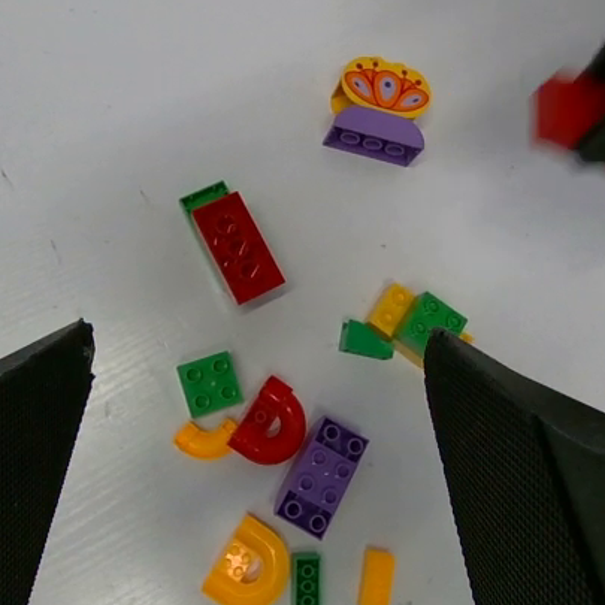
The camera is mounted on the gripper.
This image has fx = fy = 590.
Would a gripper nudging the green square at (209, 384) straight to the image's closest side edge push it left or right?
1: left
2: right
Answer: 1
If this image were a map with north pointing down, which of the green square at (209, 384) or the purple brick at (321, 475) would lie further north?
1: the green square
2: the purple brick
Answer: 2
